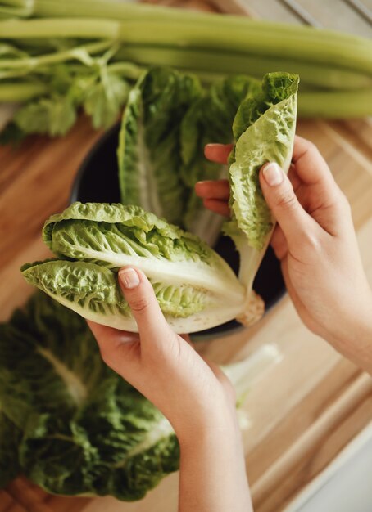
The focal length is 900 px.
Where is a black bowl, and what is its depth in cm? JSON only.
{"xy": [108, 191], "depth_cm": 90.9}
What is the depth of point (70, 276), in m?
0.703
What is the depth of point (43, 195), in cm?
96.5
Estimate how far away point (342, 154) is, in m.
0.942
